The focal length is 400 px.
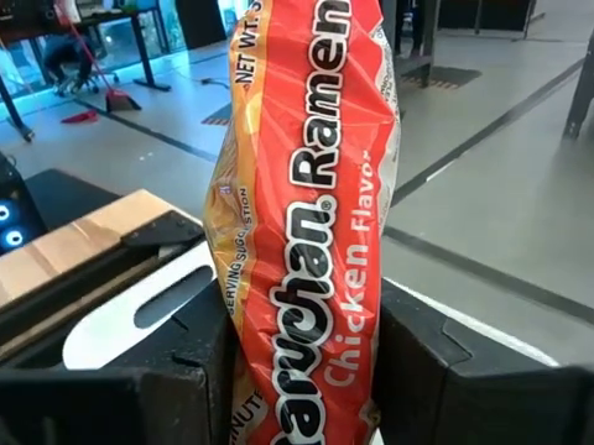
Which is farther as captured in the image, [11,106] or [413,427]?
[11,106]

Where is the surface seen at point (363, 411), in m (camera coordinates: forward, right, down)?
(0.077, 0.012, 0.036)

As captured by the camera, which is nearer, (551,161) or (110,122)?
(551,161)

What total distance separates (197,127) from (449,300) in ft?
6.958

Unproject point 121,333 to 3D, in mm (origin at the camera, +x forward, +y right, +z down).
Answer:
(196, -88, 56)

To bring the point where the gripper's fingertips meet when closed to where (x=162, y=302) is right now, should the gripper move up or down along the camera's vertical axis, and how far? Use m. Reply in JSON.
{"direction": "down", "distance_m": 0.025}

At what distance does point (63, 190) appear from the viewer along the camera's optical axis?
86.14 inches

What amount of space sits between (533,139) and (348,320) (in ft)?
8.871

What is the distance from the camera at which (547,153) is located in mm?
2219

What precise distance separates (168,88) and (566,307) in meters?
3.531

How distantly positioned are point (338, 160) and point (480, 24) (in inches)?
210.55

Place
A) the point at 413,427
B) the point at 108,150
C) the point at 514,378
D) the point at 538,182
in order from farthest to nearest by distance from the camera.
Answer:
the point at 108,150, the point at 538,182, the point at 413,427, the point at 514,378

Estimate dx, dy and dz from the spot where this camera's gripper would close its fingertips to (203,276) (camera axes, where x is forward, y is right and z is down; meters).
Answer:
(0.116, -0.055, 0.013)

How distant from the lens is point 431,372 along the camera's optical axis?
67 millimetres

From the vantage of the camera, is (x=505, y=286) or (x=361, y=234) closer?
(x=361, y=234)

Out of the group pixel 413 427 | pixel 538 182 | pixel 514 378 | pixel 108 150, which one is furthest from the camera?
pixel 108 150

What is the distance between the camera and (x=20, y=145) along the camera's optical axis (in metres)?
2.891

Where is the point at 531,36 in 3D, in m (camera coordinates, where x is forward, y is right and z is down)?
(4.279, 2.402, -1.915)

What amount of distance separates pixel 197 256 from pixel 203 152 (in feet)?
7.791

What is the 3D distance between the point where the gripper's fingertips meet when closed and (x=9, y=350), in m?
0.256

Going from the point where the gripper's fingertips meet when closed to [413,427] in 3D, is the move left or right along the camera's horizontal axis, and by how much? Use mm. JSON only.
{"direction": "right", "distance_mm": 19}

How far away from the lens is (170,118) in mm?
3063

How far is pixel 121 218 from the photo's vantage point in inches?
16.42

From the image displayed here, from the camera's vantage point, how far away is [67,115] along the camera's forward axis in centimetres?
337.2

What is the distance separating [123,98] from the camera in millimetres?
3282

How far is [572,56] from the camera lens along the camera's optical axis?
361.5 cm

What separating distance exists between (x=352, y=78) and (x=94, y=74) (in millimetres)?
4282
